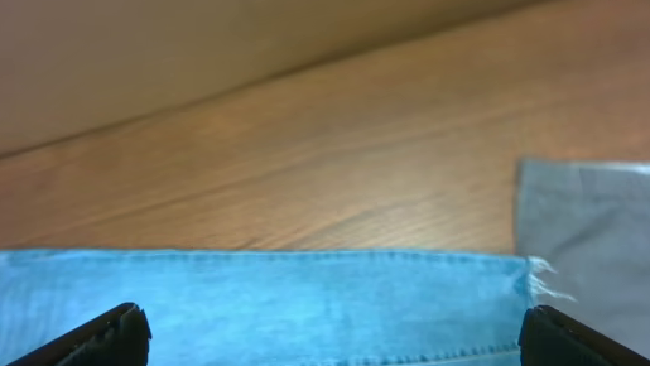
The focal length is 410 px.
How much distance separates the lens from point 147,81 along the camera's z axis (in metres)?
0.606

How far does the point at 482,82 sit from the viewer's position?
1.929ft

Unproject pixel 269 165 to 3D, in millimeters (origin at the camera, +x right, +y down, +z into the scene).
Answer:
(-82, -25, 612)

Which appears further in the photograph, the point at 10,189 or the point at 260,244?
the point at 10,189

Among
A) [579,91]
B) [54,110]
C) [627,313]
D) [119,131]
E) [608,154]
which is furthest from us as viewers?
[119,131]

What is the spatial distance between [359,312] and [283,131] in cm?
28.6

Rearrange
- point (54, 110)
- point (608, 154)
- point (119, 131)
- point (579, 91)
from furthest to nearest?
point (119, 131), point (54, 110), point (579, 91), point (608, 154)

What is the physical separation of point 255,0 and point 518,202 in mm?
416

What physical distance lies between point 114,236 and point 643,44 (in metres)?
0.816

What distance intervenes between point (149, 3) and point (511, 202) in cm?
50.3

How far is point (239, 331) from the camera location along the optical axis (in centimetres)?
53.6

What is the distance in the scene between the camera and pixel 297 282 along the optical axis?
543mm

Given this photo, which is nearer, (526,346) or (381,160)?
(526,346)

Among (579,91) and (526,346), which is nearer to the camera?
(526,346)

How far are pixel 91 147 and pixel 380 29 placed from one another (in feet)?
1.687

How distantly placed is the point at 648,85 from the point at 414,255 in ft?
1.286

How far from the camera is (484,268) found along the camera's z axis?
500 millimetres

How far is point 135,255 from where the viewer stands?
0.604m

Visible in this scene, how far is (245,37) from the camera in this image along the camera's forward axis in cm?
56.0

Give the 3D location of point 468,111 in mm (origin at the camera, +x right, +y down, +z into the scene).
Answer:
(205, -102, 578)

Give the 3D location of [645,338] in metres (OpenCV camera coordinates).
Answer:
(0.333, 0.162, 0.416)

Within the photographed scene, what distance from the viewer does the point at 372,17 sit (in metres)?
0.586

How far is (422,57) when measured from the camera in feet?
2.049
